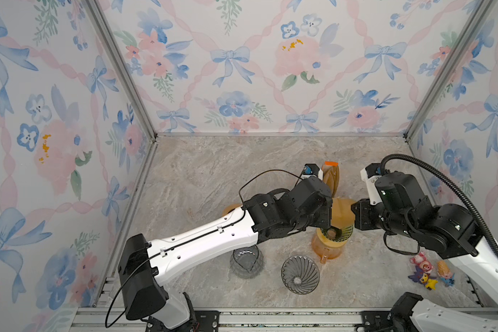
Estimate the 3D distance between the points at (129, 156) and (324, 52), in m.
0.866
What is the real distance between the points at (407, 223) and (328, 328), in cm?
47.2
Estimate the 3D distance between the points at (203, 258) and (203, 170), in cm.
69.2
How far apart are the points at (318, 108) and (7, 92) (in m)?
0.992
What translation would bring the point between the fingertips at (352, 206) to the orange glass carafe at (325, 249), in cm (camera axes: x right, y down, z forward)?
-4.0, 15.4, 13.4
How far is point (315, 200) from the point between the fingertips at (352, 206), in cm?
22.9
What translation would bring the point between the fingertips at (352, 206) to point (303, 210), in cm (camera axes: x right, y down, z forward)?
-15.3, -2.1, -17.0
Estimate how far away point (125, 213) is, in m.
1.038
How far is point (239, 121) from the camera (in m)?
1.231
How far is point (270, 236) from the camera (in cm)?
49.5
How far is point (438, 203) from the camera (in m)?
1.075
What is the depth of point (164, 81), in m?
1.074
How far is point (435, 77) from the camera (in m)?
1.056
